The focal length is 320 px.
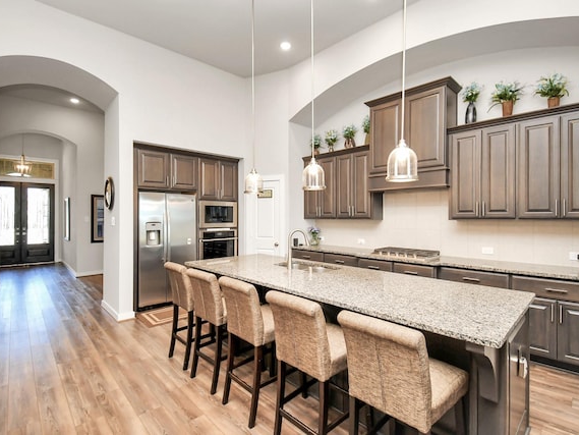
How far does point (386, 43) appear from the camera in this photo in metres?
3.96

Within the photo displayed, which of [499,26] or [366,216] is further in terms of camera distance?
[366,216]

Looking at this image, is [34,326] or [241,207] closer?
[34,326]

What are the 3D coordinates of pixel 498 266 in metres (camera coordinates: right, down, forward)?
(2.07, 0.48, 3.11)

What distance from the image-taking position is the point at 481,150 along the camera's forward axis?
3.36 metres

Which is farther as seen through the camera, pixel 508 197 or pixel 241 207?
pixel 241 207

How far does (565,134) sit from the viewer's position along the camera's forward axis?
112 inches

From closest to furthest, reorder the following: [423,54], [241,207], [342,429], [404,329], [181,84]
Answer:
[404,329] → [342,429] → [423,54] → [181,84] → [241,207]

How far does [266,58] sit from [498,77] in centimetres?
326

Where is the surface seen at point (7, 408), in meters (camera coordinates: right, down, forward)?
(-2.09, 1.41, 2.39)

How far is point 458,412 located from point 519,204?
2.40 metres

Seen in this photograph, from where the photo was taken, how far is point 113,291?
455 cm

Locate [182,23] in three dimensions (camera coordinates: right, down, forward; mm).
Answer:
(-1393, -2523, 4166)

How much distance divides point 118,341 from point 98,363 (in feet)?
1.71

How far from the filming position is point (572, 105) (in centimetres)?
280

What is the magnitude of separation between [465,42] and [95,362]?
201 inches

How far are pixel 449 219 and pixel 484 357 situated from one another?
2.60m

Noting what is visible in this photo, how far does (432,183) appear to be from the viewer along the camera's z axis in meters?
3.68

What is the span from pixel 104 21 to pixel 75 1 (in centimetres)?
41

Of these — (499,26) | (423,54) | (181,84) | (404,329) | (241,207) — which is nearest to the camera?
(404,329)

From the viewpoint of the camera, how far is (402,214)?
4.42 m

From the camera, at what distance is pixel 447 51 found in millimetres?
3723

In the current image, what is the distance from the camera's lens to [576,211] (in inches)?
111
